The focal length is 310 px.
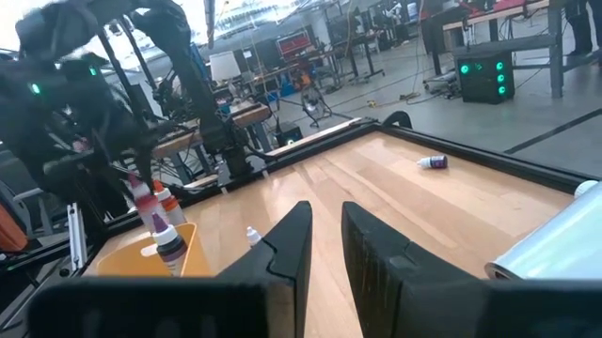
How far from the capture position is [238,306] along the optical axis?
34mm

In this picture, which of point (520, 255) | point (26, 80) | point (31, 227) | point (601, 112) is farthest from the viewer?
point (31, 227)

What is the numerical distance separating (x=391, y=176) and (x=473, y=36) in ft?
12.555

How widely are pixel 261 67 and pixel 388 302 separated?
4.421 m

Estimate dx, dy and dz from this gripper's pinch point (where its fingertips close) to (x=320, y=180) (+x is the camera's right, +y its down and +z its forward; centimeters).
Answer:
(3.0, 0.6, 51.4)

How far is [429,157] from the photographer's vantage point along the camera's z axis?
55.6 cm

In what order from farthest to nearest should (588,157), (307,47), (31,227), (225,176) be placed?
(307,47) > (31,227) > (588,157) > (225,176)

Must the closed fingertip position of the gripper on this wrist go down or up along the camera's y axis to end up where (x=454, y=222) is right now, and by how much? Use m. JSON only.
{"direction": "down", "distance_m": 0.047}

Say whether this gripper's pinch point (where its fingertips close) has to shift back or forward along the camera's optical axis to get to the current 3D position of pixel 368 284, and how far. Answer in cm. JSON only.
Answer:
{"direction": "back", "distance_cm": 2.8}

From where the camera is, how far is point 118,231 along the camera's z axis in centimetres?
72.9

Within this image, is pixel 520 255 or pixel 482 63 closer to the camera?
pixel 520 255

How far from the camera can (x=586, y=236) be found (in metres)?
0.134

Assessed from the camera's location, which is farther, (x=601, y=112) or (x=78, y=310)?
(x=601, y=112)

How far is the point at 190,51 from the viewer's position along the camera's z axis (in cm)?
64.4

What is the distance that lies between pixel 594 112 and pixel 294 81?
3.215m

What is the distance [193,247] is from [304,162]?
1.386 ft

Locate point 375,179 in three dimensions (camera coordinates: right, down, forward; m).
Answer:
(0.135, 0.020, 0.546)

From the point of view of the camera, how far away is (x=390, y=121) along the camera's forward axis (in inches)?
29.34

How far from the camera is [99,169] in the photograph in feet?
1.420

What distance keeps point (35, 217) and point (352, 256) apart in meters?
3.427

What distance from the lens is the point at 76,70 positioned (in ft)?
1.300

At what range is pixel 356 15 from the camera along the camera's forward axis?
436.2 cm

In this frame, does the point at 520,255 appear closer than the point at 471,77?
Yes

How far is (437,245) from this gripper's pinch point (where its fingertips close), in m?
0.286

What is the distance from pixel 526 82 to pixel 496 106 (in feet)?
2.470

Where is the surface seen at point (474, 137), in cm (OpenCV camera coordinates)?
(148.7, -26.6, 258.6)

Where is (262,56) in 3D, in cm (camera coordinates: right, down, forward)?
(-51.5, -154.4, 419.6)
